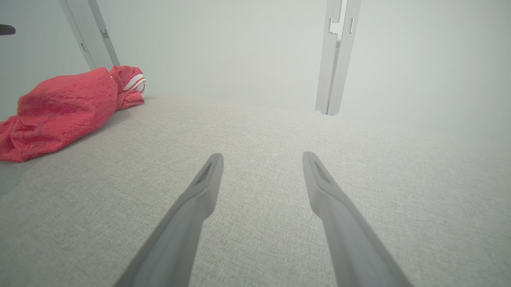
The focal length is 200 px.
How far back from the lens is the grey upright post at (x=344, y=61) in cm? 54.4 centimeters
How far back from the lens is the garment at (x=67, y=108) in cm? 29.2 centimeters
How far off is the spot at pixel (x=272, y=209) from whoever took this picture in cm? 17.4 centimeters
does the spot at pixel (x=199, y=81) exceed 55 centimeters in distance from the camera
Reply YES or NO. YES
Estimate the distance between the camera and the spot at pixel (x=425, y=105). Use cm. 50.9 centimeters
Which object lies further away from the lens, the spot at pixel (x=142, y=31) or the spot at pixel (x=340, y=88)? the spot at pixel (x=142, y=31)
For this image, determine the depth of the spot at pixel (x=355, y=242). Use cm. 6.1 centimeters
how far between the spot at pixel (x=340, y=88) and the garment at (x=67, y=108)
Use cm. 63.0 centimeters
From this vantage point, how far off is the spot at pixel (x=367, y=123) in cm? 30.8 centimeters
